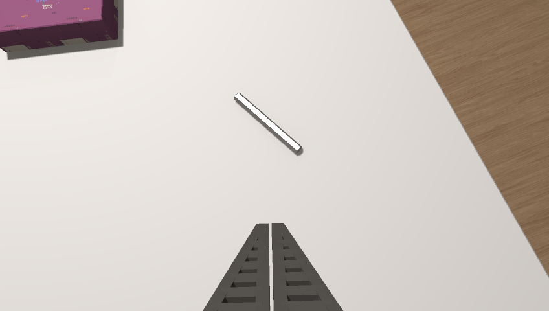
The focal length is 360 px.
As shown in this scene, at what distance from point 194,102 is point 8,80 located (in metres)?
0.19

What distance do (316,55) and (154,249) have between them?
23.3 centimetres

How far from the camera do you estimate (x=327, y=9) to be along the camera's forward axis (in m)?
0.36

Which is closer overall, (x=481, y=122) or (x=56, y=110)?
(x=56, y=110)

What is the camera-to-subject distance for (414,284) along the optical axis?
0.29m

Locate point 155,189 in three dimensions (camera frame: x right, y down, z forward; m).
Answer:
(-0.107, 0.031, 0.324)

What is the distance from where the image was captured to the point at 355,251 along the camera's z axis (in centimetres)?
30.3

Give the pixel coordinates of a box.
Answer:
(56,23)

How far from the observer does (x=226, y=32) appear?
0.36 m

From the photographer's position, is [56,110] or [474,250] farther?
[56,110]

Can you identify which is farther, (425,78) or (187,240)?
(425,78)

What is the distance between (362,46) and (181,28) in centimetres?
18.2

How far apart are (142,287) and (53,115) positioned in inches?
7.33

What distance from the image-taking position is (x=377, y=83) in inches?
13.40

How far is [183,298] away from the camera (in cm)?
29.9

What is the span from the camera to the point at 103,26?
13.50 inches

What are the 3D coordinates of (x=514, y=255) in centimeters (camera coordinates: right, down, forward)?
(19.7, 8.2, 29.6)

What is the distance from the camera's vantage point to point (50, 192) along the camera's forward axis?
0.33 m
